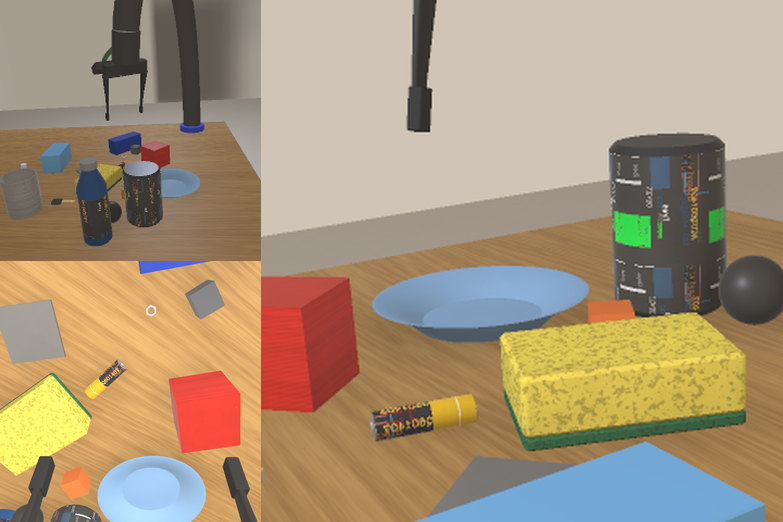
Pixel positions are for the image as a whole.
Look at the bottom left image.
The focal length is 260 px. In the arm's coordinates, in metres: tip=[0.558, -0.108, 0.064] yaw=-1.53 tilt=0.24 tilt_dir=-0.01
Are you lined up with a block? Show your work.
Block: at (205, 411)
Spot straight below the gripper: (136, 368)
Offset right in the image ≈ 0.062 m
Offset up in the image ≈ -0.022 m
Image right, in the arm's axes = (cos(yaw), sin(yaw)) = (cos(-1.53), sin(-1.53)) = (0.041, -0.999)
Image up, in the arm's axes = (-sin(yaw), cos(yaw)) = (0.999, 0.041)
Move = offset right × image right + offset up × image up = 0.062 × (0.041, -0.999) + (-0.022) × (0.999, 0.041) = (-0.019, -0.063) m
New position = tip + move = (0.558, -0.108) + (-0.019, -0.063) = (0.539, -0.171) m
Distance to move = √((-0.019)² + (-0.063)²) = 0.066 m
Lined up (within 0.02 m)? 0.066 ≥ 0.02, so no
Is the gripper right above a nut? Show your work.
Nut: at (150, 313)
Spot straight below the gripper: (136, 368)
Offset right in the image ≈ 0.013 m
Offset up in the image ≈ 0.058 m
Image right, in the arm's axes = (cos(yaw), sin(yaw)) = (cos(-1.53), sin(-1.53)) = (0.041, -0.999)
Image up, in the arm's axes = (-sin(yaw), cos(yaw)) = (0.999, 0.041)
Move = offset right × image right + offset up × image up = 0.013 × (0.041, -0.999) + 0.058 × (0.999, 0.041) = (0.058, -0.011) m
New position = tip + move = (0.558, -0.108) + (0.058, -0.011) = (0.616, -0.119) m
Distance to move = √(0.058² + (-0.011)²) = 0.059 m
Lined up (within 0.02 m)? 0.059 ≥ 0.02, so no
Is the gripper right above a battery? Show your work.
Battery: at (105, 379)
Spot straight below the gripper: (136, 368)
Offset right in the image ≈ -0.032 m
Offset up in the image ≈ -0.007 m
Image right, in the arm's axes = (cos(yaw), sin(yaw)) = (cos(-1.53), sin(-1.53)) = (0.041, -0.999)
Image up, in the arm's axes = (-sin(yaw), cos(yaw)) = (0.999, 0.041)
Move = offset right × image right + offset up × image up = -0.032 × (0.041, -0.999) + (-0.007) × (0.999, 0.041) = (-0.008, 0.032) m
New position = tip + move = (0.558, -0.108) + (-0.008, 0.032) = (0.550, -0.076) m
Distance to move = √((-0.008)² + 0.032²) = 0.033 m
Lined up (within 0.02 m)? 0.033 ≥ 0.02, so no
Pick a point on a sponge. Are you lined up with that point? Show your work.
Sponge: at (33, 425)
Spot straight below the gripper: (136, 368)
Offset right in the image ≈ -0.107 m
Offset up in the image ≈ -0.049 m
Image right, in the arm's axes = (cos(yaw), sin(yaw)) = (cos(-1.53), sin(-1.53)) = (0.041, -0.999)
Image up, in the arm's axes = (-sin(yaw), cos(yaw)) = (0.999, 0.041)
Move = offset right × image right + offset up × image up = -0.107 × (0.041, -0.999) + (-0.049) × (0.999, 0.041) = (-0.053, 0.105) m
New position = tip + move = (0.558, -0.108) + (-0.053, 0.105) = (0.505, -0.003) m
Distance to move = √((-0.053)² + 0.105²) = 0.118 m
Lined up (within 0.02 m)? 0.118 ≥ 0.02, so no
